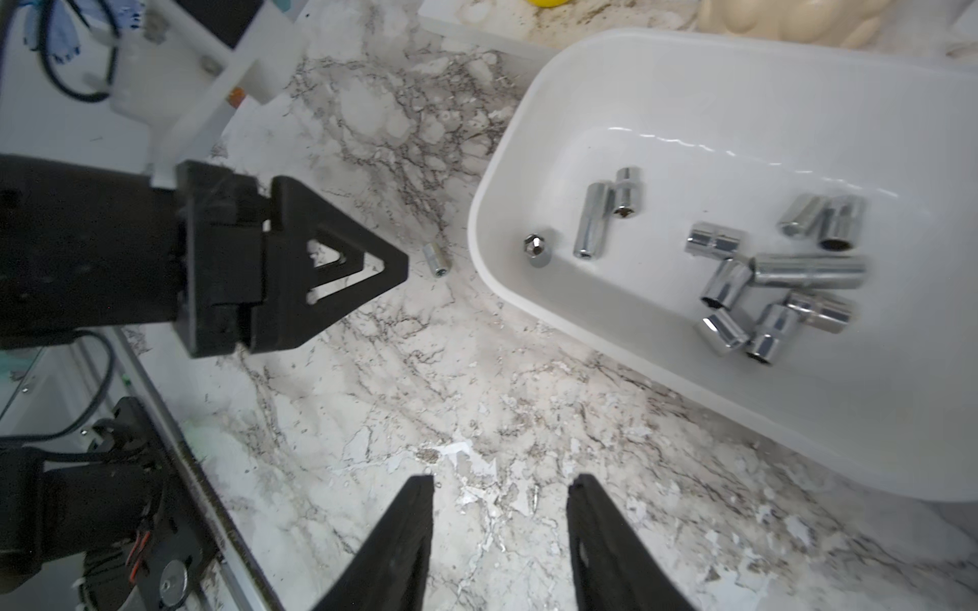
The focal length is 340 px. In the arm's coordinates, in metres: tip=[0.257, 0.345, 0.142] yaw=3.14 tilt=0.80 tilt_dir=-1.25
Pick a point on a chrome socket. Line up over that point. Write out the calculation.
Chrome socket: at (776, 329)
Where the gripper would land: (558, 451)
Offset right in the image ≈ 0.121 m
Offset up in the image ≈ 0.062 m
Image right, in the arm's axes = (cos(yaw), sin(yaw)) = (cos(3.14), sin(3.14)) = (-1.000, 0.002)
Image up, in the arm's axes = (-sin(yaw), cos(yaw)) = (-0.002, -1.000)
Move = offset right × image right + offset up × image up = 0.121 × (-1.000, 0.002) + 0.062 × (-0.002, -1.000) = (-0.121, -0.062) m
New position = tip + move = (0.257, 0.345) + (-0.121, -0.062) = (0.136, 0.283) m
Length of the move = √((-0.121)² + (-0.062)²) = 0.136 m
Lined up to begin with (within 0.02 m)? 0.136 ≥ 0.02, so no
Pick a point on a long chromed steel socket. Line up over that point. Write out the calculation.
Long chromed steel socket: at (779, 270)
Where the gripper would land: (558, 451)
Offset right in the image ≈ 0.128 m
Offset up in the image ≈ 0.092 m
Image right, in the arm's axes = (cos(yaw), sin(yaw)) = (cos(3.14), sin(3.14)) = (-1.000, 0.002)
Image up, in the arm's axes = (-sin(yaw), cos(yaw)) = (-0.002, -1.000)
Move = offset right × image right + offset up × image up = 0.128 × (-1.000, 0.002) + 0.092 × (-0.002, -1.000) = (-0.128, -0.092) m
New position = tip + move = (0.257, 0.345) + (-0.128, -0.092) = (0.129, 0.253) m
Length of the move = √((-0.128)² + (-0.092)²) = 0.158 m
Lined up to begin with (within 0.02 m)? 0.158 ≥ 0.02, so no
